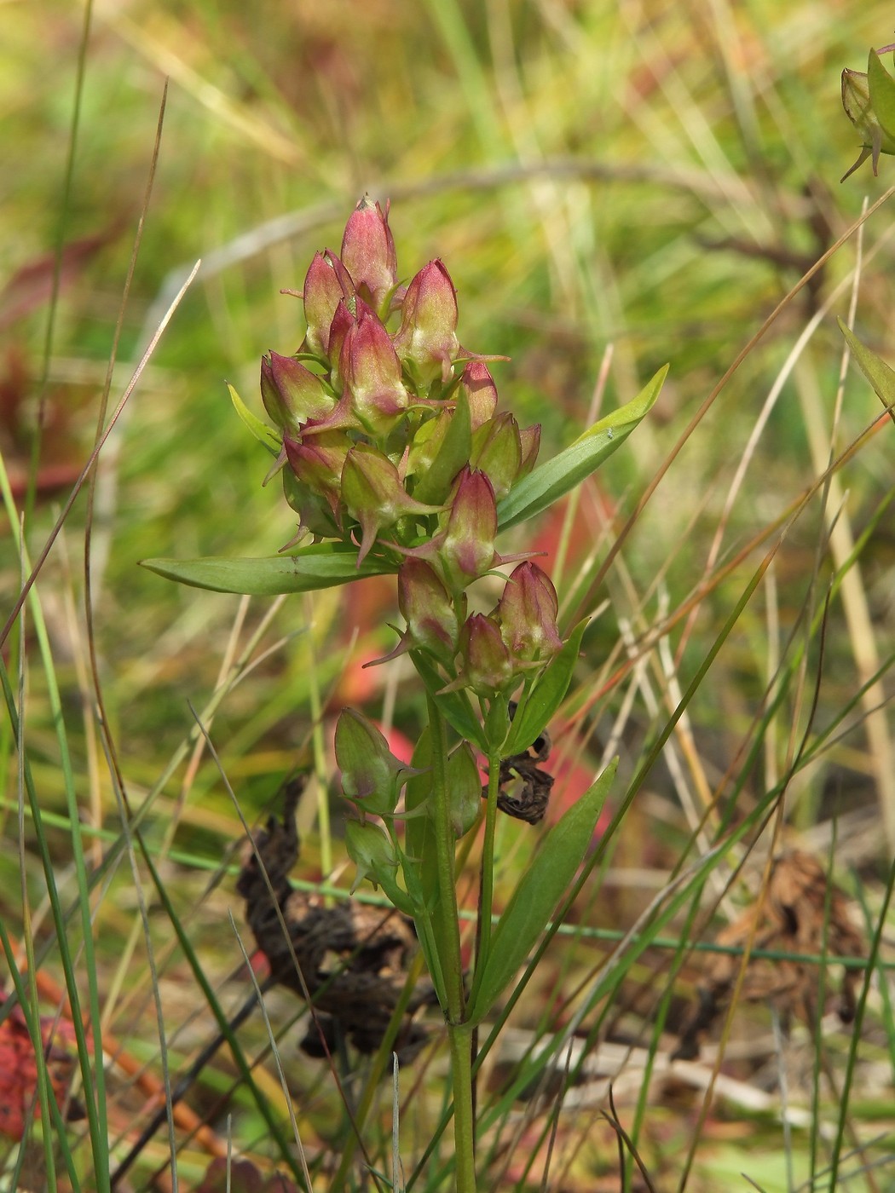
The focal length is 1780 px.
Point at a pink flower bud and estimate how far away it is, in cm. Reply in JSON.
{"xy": [372, 373], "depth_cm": 20.0}
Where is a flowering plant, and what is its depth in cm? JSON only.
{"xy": [426, 527], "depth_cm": 21.1}
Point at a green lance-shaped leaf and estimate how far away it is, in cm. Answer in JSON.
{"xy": [539, 895], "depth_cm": 21.1}
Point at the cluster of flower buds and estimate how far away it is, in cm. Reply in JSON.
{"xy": [408, 452], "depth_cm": 20.8}
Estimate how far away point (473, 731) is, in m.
0.21
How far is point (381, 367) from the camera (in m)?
0.20
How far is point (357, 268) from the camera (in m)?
0.21
